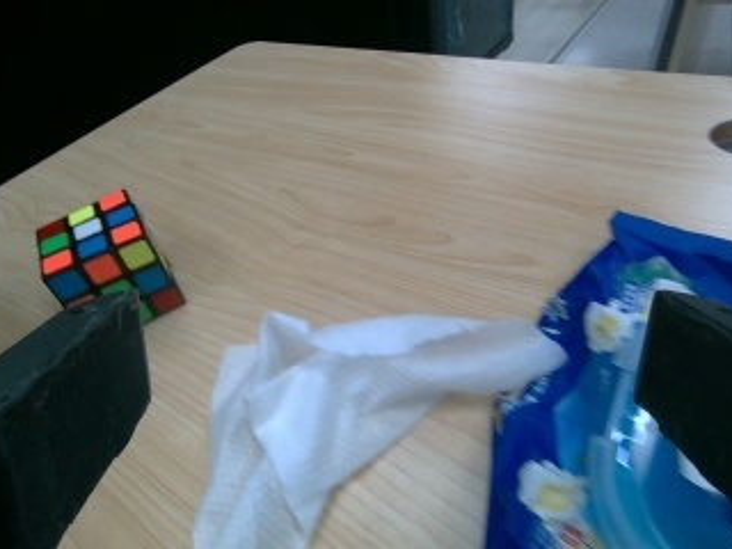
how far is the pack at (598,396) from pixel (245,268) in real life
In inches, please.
~8.3 inches

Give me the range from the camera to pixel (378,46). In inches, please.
~55.0 inches

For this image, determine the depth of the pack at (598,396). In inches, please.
~7.3 inches

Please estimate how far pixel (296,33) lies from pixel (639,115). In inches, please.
~49.7 inches

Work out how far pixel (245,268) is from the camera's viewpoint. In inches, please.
~12.3 inches

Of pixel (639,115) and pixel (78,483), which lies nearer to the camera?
pixel (78,483)

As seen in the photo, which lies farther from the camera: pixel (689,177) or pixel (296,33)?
pixel (296,33)

